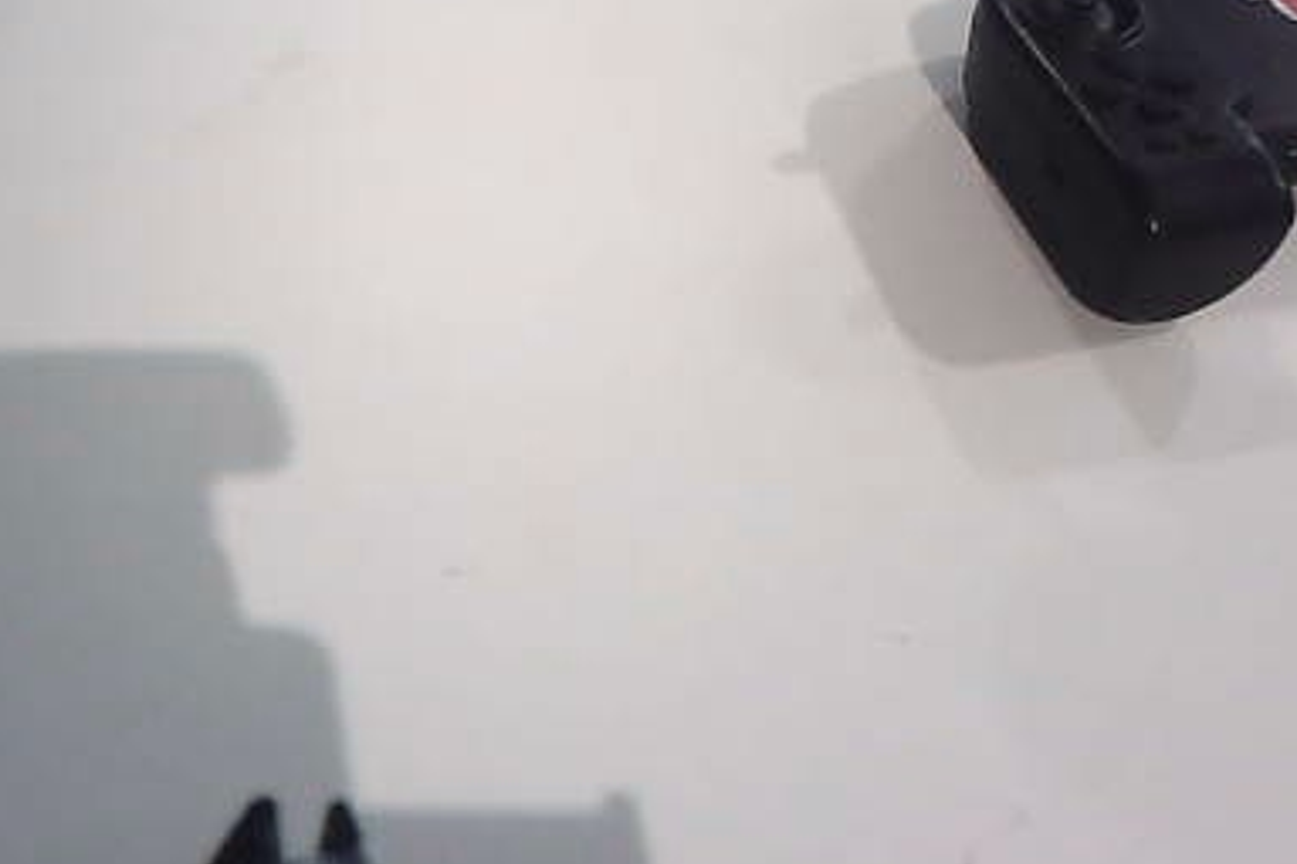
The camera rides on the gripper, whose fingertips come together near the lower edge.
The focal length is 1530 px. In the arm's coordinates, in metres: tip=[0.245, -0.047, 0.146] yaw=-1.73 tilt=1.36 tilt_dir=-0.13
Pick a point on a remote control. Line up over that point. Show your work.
Remote control: pixel (1210, 99)
Where the gripper would land: below the picture
Gap right in the picture ≈ 0.175 m
Gap up in the picture ≈ 0.258 m
Picture right, in the arm's axes = (cos(yaw), sin(yaw)) = (cos(-1.73), sin(-1.73)) = (-0.159, -0.987)
Picture up, in the arm's axes = (-sin(yaw), cos(yaw)) = (0.987, -0.159)
Move = gap right × picture right + gap up × picture up = 0.175 × (-0.159, -0.987) + 0.258 × (0.987, -0.159) = (0.227, -0.214) m
Goal = tip + move = (0.245, -0.047) + (0.227, -0.214) = (0.472, -0.261) m
Length of the move = √(0.227² + (-0.214)²) = 0.312 m
Lined up before moving (within 0.02 m)? 0.312 ≥ 0.02, so no
